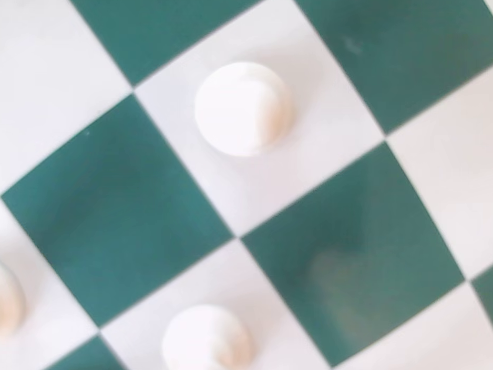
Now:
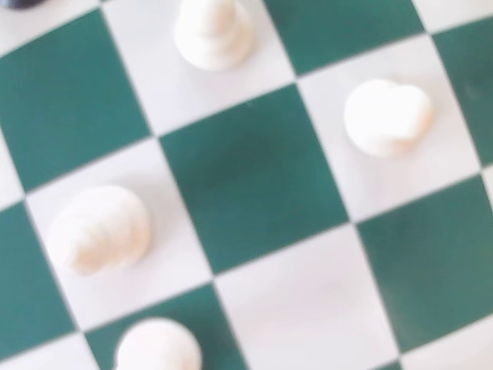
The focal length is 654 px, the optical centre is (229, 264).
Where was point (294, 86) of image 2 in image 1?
[131, 97]
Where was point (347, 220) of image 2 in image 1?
[231, 235]
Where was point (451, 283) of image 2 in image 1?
[375, 278]
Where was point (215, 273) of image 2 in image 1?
[99, 325]
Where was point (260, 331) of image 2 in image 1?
out of view
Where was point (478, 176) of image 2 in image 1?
[383, 145]
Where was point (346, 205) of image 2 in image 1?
[224, 218]
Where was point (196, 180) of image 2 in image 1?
[52, 231]
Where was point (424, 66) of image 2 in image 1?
[286, 29]
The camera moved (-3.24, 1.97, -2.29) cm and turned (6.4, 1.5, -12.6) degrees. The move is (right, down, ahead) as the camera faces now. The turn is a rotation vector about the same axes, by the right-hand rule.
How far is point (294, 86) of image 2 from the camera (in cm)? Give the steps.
Same point in image 1: (131, 97)
Lens distortion: too large to triangulate
Depth ≈ 15.3 cm
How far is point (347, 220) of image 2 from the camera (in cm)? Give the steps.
Same point in image 1: (231, 235)
Lens distortion: small
Without the rotation = (231, 235) rotated by (-6.4, -1.5, 12.6) degrees = (212, 307)
Shift in x = 212 - 347 = -135 px
Pixels from centre = 212 - 229 = -17 px
Depth = (focal length * move right - pixels from centre * move ahead) / shift = (654 * (-3.24) - (-17) * (-2.29)) / (-135) = (-2118.96 - 38.93) / (-135) = -2157.89 / (-135) = 16.0 cm
